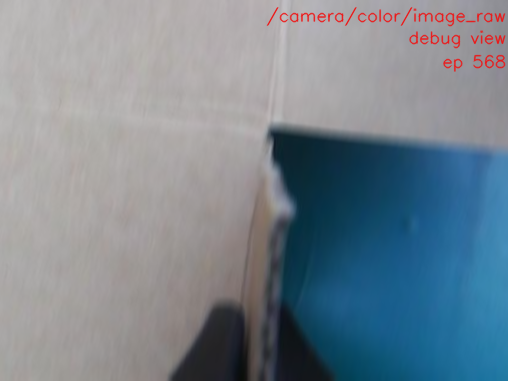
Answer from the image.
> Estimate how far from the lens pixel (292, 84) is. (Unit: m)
0.203
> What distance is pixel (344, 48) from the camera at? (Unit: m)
0.199
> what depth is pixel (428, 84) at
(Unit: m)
0.196
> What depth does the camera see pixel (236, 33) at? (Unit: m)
0.203
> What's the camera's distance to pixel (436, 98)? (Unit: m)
0.197
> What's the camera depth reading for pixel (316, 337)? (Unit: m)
0.220
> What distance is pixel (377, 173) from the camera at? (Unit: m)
0.206
